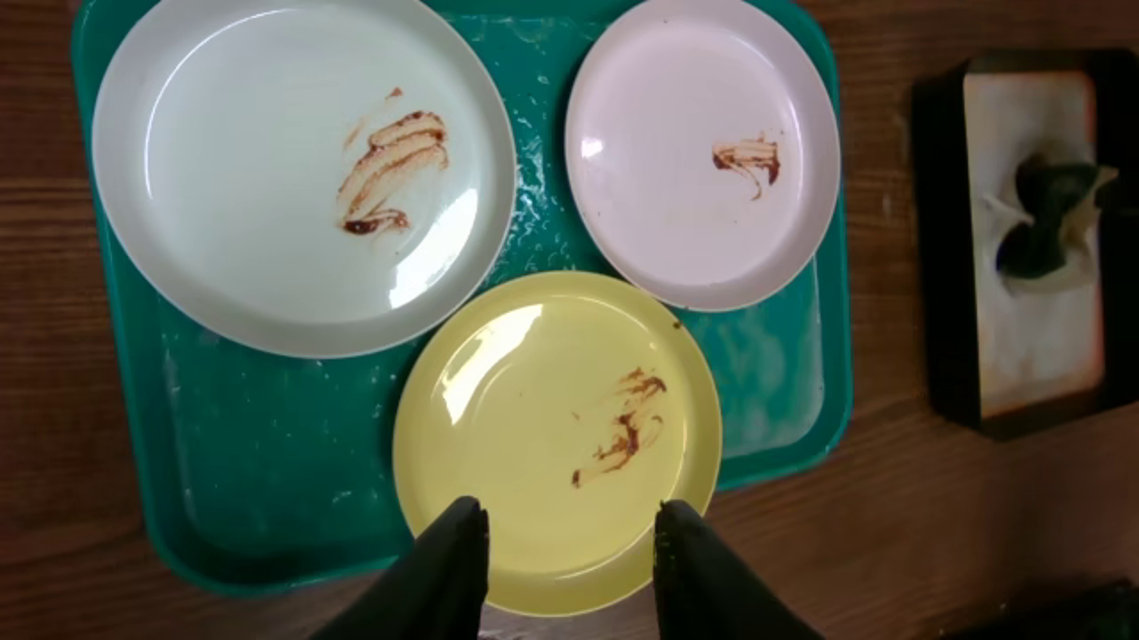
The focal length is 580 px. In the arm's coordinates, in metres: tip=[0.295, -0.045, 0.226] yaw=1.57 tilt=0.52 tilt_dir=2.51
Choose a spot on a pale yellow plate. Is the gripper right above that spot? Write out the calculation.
Pale yellow plate: at (559, 416)
Spot straight below the gripper: (436, 369)
Gap right in the image ≈ 0.069 m
Gap up in the image ≈ -0.030 m
Image right, in the arm's axes = (cos(yaw), sin(yaw)) = (cos(1.57), sin(1.57)) = (0.001, 1.000)
Image up, in the arm's axes = (-sin(yaw), cos(yaw)) = (-1.000, 0.001)
Move = gap right × image right + gap up × image up = 0.069 × (0.001, 1.000) + (-0.030) × (-1.000, 0.001) = (0.030, 0.069) m
Goal = tip + move = (0.295, -0.045) + (0.030, 0.069) = (0.325, 0.024) m
Distance to move = √(0.030² + 0.069²) = 0.075 m
Lined up (within 0.02 m)? 0.075 ≥ 0.02, so no
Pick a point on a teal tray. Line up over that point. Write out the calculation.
Teal tray: at (258, 425)
Spot straight below the gripper: (436, 369)
Gap right in the image ≈ -0.085 m
Gap up in the image ≈ -0.028 m
Image right, in the arm's axes = (cos(yaw), sin(yaw)) = (cos(1.57), sin(1.57)) = (0.001, 1.000)
Image up, in the arm's axes = (-sin(yaw), cos(yaw)) = (-1.000, 0.001)
Move = gap right × image right + gap up × image up = -0.085 × (0.001, 1.000) + (-0.028) × (-1.000, 0.001) = (0.028, -0.085) m
Goal = tip + move = (0.295, -0.045) + (0.028, -0.085) = (0.323, -0.130) m
Distance to move = √(0.028² + (-0.085)²) = 0.089 m
Lined up before the move (within 0.02 m)? 0.089 ≥ 0.02, so no
